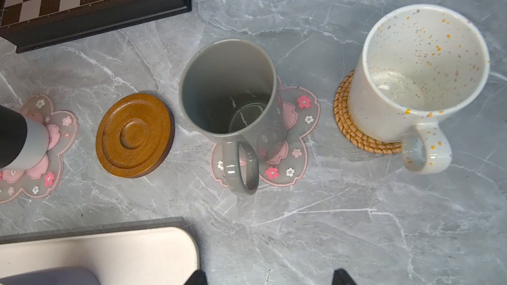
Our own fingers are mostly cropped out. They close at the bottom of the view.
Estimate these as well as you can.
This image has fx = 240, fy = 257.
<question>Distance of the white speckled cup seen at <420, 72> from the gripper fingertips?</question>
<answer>25.5 cm</answer>
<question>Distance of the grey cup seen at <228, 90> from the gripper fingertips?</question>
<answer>19.2 cm</answer>
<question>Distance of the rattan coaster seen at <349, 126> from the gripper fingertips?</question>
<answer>21.5 cm</answer>
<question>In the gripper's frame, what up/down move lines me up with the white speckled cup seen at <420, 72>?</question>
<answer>4.3 cm up</answer>
